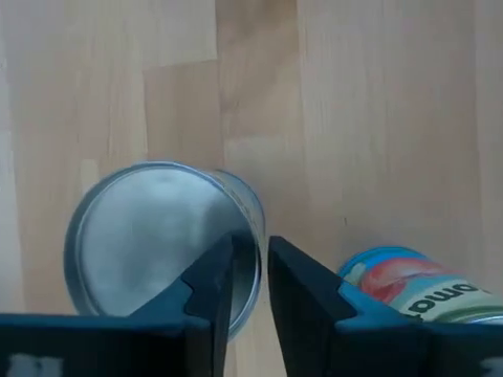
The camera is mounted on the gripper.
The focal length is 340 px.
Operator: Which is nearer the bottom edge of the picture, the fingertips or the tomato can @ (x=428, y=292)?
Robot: The tomato can @ (x=428, y=292) is closer to the bottom edge than the fingertips.
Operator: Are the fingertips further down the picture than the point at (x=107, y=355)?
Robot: No.
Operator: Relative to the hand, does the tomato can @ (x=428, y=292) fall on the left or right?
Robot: For the tomato can @ (x=428, y=292), it's right.
